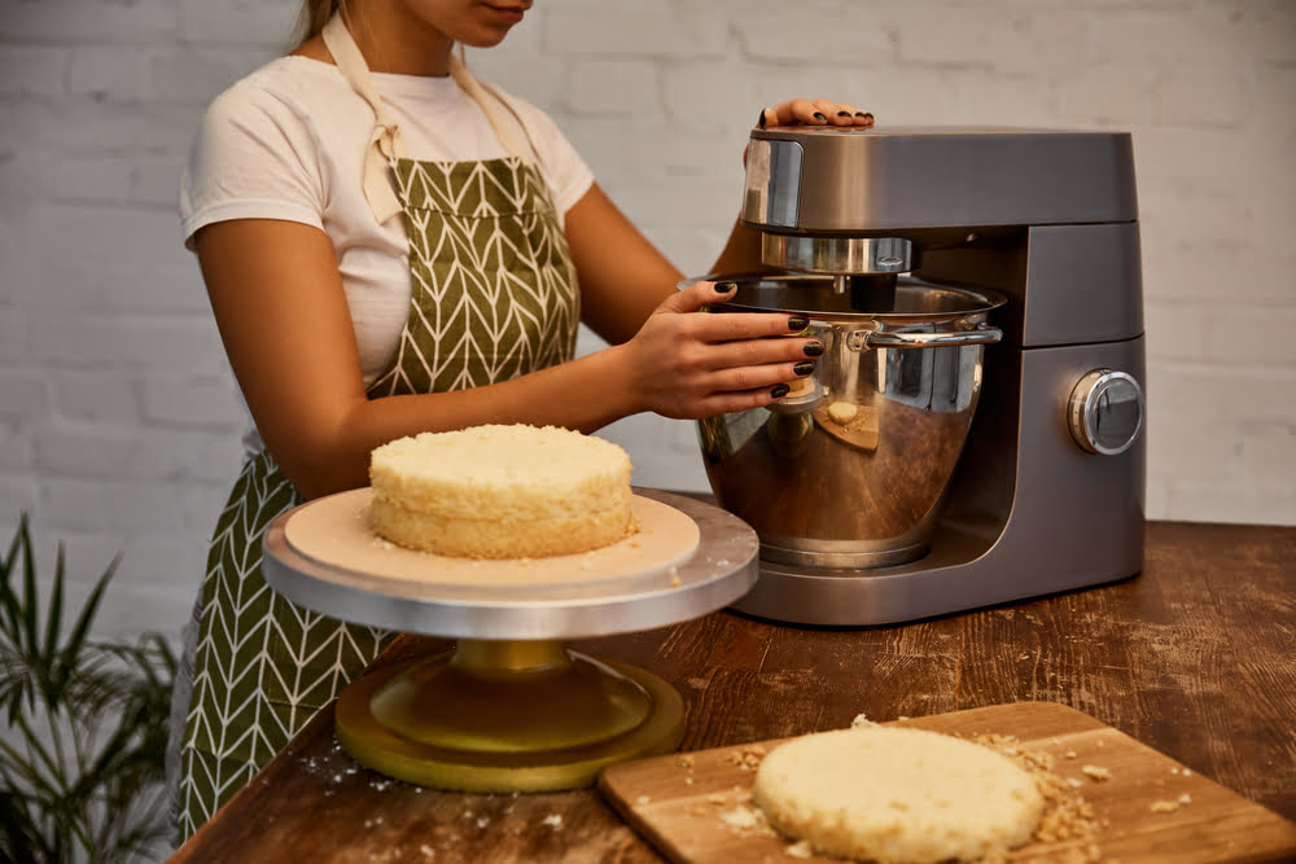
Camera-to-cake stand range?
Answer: 123cm.
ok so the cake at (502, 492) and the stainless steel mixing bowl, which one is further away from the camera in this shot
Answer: The stainless steel mixing bowl.
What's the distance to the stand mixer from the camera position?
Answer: 144cm.
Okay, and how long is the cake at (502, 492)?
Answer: 16cm.
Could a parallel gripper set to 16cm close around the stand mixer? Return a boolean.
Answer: False
